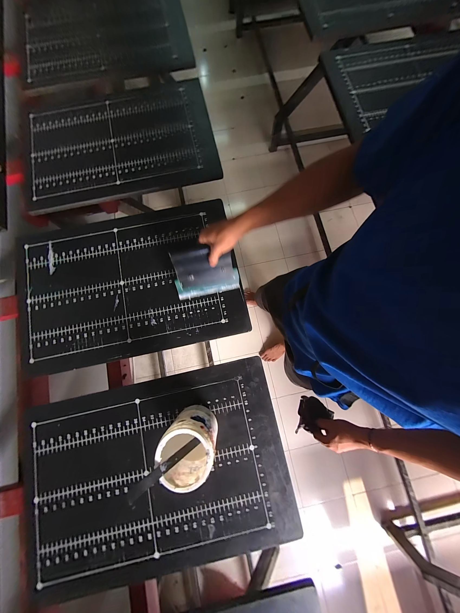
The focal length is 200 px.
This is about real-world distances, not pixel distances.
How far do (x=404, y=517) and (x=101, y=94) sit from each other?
2.77 metres

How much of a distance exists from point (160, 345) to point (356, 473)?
1.66 m

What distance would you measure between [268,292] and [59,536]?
786 mm

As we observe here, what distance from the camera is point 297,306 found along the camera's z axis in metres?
0.48

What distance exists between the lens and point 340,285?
31.4 cm

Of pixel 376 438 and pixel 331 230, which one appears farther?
pixel 331 230

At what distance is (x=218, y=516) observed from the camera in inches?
17.72

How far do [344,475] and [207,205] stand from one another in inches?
70.42

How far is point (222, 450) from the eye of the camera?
47.7 centimetres

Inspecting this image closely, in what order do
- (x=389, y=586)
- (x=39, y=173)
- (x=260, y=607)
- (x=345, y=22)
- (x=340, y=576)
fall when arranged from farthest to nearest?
1. (x=340, y=576)
2. (x=389, y=586)
3. (x=345, y=22)
4. (x=39, y=173)
5. (x=260, y=607)

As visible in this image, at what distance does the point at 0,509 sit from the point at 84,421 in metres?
0.27

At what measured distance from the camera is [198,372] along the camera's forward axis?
51.4 cm

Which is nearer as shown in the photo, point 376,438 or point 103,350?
point 376,438

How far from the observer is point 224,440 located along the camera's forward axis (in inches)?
18.66

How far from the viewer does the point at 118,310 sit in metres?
0.54

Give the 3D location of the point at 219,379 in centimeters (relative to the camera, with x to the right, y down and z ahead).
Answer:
(-2.7, 18.3, 50.1)

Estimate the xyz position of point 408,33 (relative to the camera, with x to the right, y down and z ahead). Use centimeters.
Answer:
(66.5, -101.6, 74.3)

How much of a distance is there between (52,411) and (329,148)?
254.8cm

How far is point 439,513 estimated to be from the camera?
1259 mm

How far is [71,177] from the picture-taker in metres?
0.62

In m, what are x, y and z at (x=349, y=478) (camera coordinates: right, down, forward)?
(0.785, 1.130, 1.313)

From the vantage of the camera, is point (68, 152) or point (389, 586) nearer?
point (68, 152)

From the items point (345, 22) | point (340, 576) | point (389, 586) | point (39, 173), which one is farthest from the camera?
point (340, 576)
